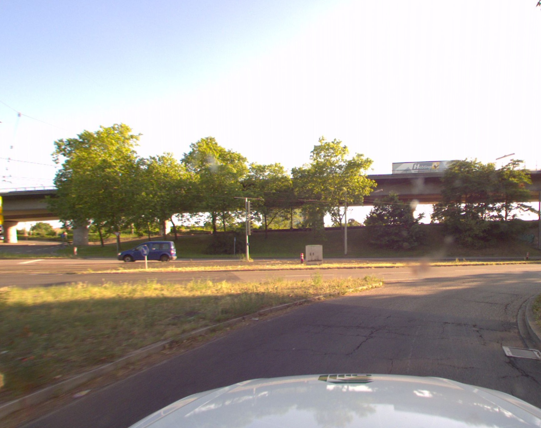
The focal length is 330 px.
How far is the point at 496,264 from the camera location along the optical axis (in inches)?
957

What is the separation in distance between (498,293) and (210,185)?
4275 cm

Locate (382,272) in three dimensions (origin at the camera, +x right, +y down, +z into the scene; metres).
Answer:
(6.87, 3.51, 18.73)

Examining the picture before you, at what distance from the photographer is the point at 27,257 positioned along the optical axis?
38629 millimetres

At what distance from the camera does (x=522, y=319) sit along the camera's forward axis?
611cm

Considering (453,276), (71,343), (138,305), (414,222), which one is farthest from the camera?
(414,222)

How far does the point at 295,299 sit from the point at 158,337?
14.7 ft

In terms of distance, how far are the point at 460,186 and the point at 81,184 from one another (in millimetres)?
53824

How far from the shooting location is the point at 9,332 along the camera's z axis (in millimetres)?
5783

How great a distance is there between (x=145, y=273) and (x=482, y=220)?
160 feet

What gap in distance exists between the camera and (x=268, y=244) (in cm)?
5638

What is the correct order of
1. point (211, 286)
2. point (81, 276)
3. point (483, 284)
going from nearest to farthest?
1. point (211, 286)
2. point (483, 284)
3. point (81, 276)

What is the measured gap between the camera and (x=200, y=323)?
633 cm

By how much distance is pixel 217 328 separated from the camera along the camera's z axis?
630 centimetres

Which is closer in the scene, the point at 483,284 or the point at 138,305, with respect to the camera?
the point at 138,305

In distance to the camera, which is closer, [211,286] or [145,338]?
[145,338]

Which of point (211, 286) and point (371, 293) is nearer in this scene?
point (371, 293)

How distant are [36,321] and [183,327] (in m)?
2.56

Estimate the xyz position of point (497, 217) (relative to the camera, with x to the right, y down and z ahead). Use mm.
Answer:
(36905, 261, 47014)

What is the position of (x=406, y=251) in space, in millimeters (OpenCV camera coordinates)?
(21392, 5695, 47832)

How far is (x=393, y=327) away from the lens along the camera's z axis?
6.01 meters

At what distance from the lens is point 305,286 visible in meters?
11.5

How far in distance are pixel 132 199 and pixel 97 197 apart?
6.87 meters
